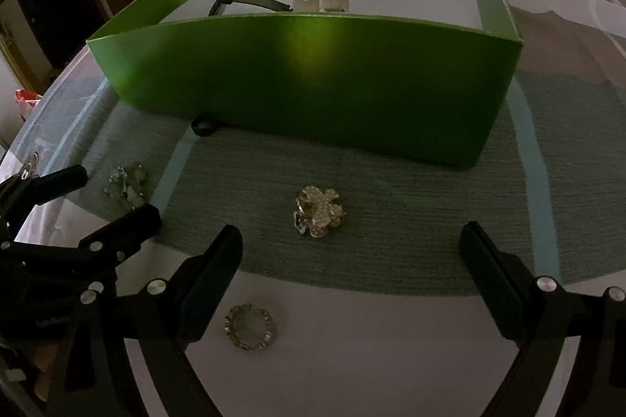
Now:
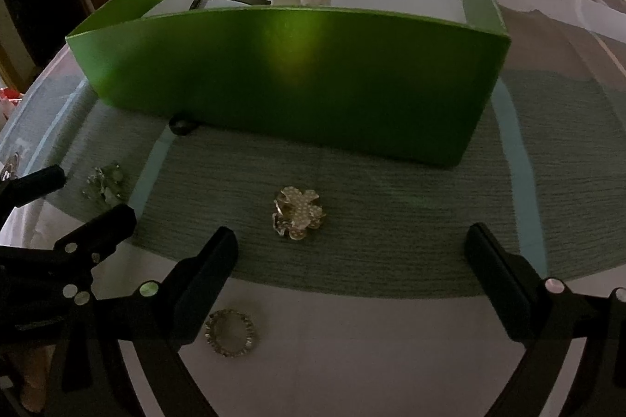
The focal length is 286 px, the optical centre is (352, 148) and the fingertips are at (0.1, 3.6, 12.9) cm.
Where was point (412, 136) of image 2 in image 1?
[431, 137]
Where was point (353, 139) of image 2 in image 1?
[373, 140]
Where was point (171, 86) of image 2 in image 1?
[194, 88]
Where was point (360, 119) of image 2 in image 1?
[381, 121]
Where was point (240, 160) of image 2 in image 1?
[261, 160]
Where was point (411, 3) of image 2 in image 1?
[427, 7]
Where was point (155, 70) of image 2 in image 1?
[179, 72]
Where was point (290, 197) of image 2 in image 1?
[311, 196]
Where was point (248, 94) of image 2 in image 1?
[271, 96]
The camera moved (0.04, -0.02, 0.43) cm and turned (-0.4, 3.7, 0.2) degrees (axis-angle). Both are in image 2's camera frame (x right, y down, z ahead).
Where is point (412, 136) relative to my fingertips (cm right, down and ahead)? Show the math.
In image 1: (431, 137)
Lens distortion: small
Corrected for the turn = (431, 137) rotated by (0.4, -3.7, -0.2) degrees = (411, 135)
Disparity in x = 411 - 412 = -1 px, too small to triangulate
Depth: about 12.1 cm
Right of the camera = (x - centre x) * depth / focal length = (412 - 352) * 12.1 / 286 = 2.5 cm
Down from the camera = (y - centre y) * depth / focal length = (136 - 148) * 12.1 / 286 = -0.5 cm
From the fingertips = (right, down, depth) - fingertips = (2.5, -0.5, 12.1) - (0.1, 3.6, 12.9) = (2.4, -4.1, -0.8) cm
Between the fingers? no
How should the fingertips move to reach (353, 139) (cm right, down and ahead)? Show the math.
In image 1: (373, 140)
Lens distortion: small
Corrected for the turn = (373, 140) rotated by (0.4, -3.7, -0.2) degrees = (354, 138)
Disparity in x = 354 - 353 = 1 px, too small to triangulate
Depth: about 13.3 cm
Right of the camera = (x - centre x) * depth / focal length = (353 - 352) * 13.3 / 286 = 0.0 cm
Down from the camera = (y - centre y) * depth / focal length = (139 - 148) * 13.3 / 286 = -0.4 cm
From the fingertips = (right, down, depth) - fingertips = (0.0, -0.4, 13.3) - (0.1, 3.6, 12.9) = (-0.1, -4.0, 0.4) cm
Between the fingers? no
